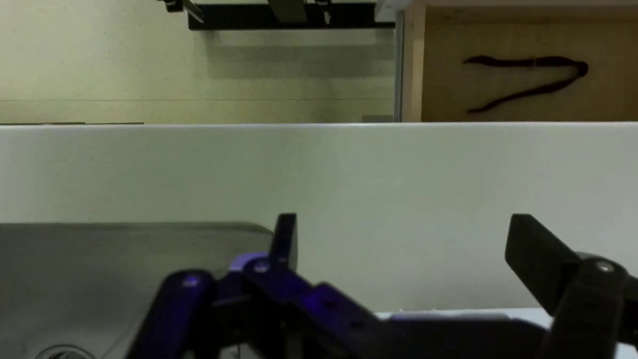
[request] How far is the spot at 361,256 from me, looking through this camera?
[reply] about 40.9 cm
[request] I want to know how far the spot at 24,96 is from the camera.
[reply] about 125.1 cm
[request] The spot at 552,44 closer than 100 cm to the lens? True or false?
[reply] true
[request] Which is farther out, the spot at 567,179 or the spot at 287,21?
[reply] the spot at 287,21
